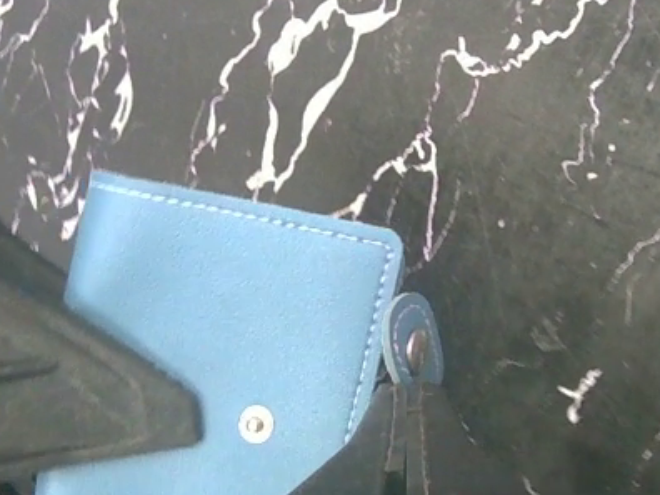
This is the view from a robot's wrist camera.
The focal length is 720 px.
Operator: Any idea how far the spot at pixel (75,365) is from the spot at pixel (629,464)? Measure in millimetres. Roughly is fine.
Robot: 140
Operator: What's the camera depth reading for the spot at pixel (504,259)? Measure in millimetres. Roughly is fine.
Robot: 209
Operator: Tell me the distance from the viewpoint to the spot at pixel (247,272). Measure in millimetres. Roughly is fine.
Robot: 173
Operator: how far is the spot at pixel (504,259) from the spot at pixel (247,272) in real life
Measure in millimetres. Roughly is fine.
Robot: 79
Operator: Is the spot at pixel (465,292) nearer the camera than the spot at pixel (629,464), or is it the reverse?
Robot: spot at pixel (629,464)
